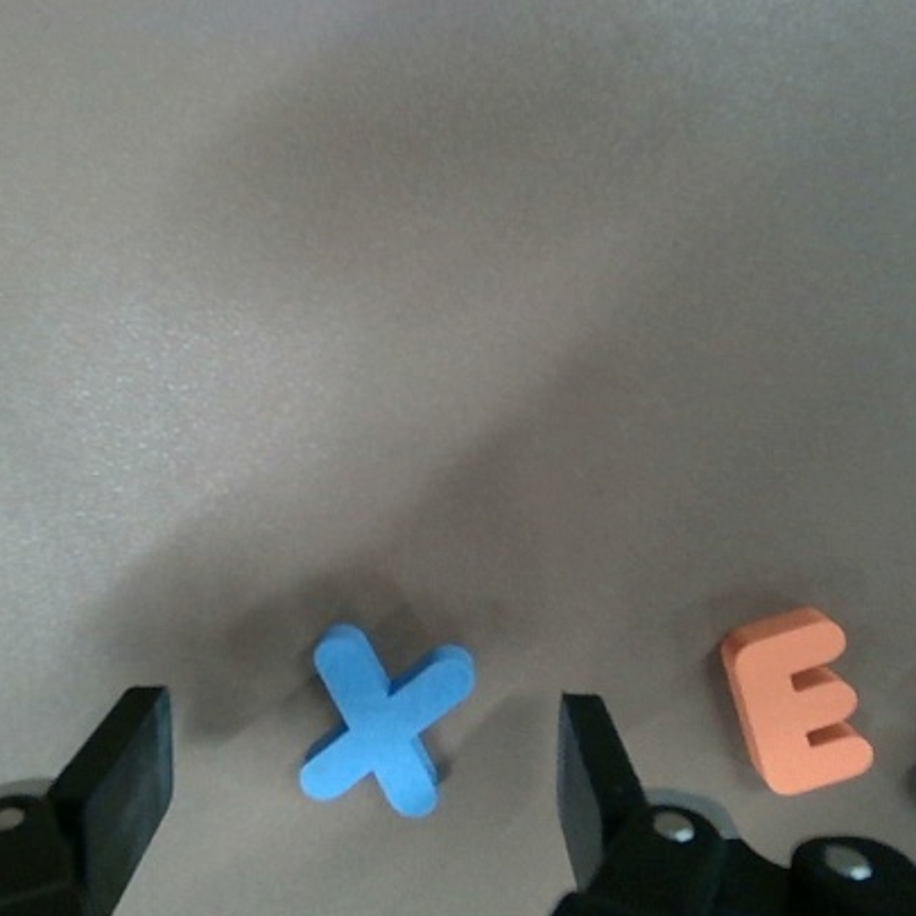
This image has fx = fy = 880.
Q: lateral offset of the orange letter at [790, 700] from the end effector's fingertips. 7.9 cm right, approximately.
